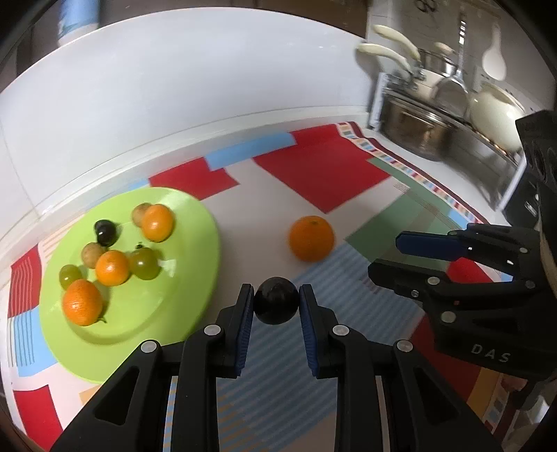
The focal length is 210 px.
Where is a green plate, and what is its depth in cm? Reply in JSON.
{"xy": [163, 308], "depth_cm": 14.1}
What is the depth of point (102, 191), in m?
0.21
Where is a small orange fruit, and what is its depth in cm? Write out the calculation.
Pixel: (312, 236)
Edges: (288, 238), (334, 238)
Size in pixels = 334 − 288 = 46 px
Physical size ≈ 3.9 cm
Distance = focal length × physical size ÷ size in pixels = 210 × 3.9 ÷ 46 = 17.8 cm
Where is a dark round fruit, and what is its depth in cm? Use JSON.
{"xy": [277, 297], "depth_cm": 11.0}
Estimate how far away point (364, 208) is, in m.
0.24
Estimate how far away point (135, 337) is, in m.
0.12
